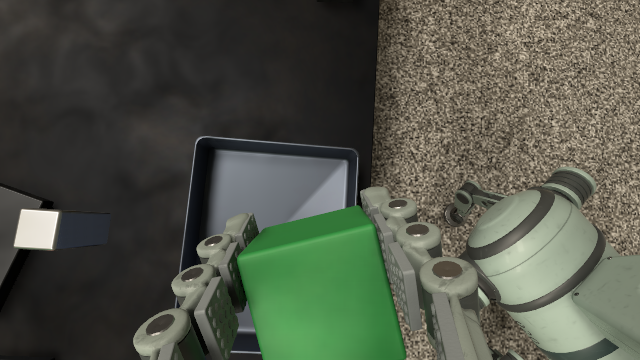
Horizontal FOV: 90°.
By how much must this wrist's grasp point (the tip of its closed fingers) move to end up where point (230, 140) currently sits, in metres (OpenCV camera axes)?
(-0.093, -0.070, 0.202)

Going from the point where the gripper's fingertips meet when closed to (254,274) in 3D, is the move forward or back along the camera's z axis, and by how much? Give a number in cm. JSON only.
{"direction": "back", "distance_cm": 2.6}

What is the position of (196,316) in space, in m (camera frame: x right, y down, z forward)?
(-0.037, 0.040, 0.095)

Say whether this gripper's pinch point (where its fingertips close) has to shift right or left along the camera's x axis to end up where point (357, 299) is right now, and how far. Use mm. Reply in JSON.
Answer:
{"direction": "right", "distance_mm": 18}

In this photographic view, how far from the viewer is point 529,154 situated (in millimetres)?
1313

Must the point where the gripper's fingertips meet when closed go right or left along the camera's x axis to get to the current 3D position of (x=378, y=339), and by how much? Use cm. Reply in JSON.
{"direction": "right", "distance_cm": 2.7}

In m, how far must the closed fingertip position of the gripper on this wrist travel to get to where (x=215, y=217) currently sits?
0.263

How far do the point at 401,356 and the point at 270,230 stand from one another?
0.080 m

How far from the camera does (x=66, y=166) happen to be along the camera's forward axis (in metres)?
0.378

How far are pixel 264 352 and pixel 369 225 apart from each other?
0.064 meters

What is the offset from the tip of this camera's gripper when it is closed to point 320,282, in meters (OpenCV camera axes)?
(0.004, 0.012, -0.026)

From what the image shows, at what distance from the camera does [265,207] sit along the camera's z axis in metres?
0.387

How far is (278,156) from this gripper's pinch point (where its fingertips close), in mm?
259

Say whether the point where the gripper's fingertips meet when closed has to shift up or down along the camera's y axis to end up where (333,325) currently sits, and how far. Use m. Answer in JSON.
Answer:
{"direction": "down", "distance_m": 0.029}

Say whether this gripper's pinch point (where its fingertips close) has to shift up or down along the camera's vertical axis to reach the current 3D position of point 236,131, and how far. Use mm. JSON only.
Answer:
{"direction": "up", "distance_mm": 87}

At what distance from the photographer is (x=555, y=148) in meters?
1.325

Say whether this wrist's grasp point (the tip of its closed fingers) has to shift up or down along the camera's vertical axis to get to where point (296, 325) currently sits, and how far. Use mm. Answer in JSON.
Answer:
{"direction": "down", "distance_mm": 29}

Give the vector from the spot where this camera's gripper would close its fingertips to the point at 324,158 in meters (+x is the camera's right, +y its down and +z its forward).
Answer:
(0.010, -0.053, 0.252)

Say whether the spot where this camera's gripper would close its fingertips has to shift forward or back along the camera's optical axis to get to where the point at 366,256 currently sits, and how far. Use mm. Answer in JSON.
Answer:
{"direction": "back", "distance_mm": 27}

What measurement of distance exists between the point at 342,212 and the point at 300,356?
0.067 m
